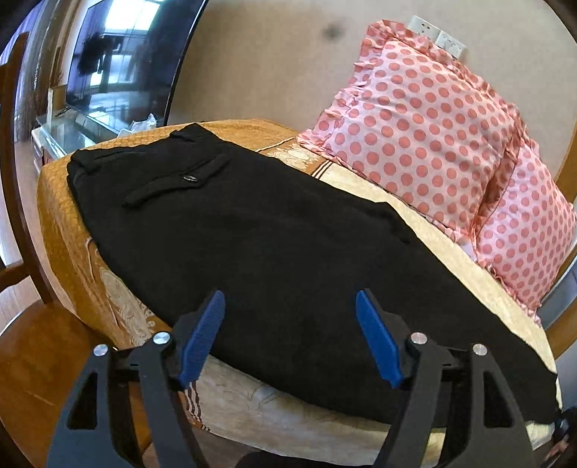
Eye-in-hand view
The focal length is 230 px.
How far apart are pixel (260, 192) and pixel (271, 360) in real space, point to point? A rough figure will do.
16 cm

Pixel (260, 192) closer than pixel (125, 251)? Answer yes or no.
no

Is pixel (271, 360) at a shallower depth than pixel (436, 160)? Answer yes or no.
yes

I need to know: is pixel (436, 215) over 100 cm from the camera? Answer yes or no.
no

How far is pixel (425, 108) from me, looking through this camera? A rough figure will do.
41 cm

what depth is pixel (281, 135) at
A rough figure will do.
52 cm

